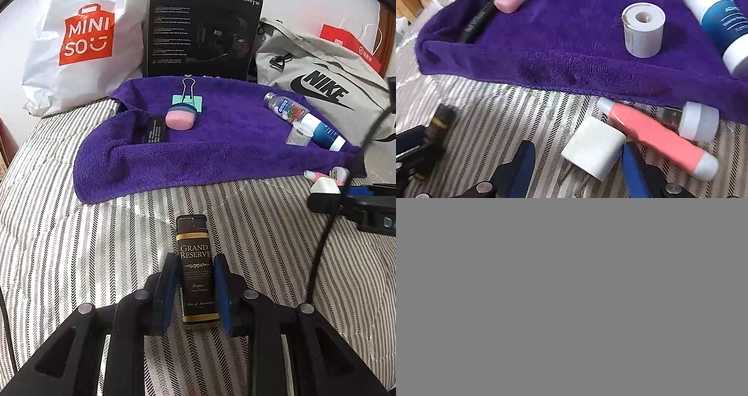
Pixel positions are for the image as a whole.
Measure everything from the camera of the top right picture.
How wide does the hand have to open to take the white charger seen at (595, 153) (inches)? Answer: about 1.1 in
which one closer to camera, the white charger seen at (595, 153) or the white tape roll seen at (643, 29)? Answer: the white charger
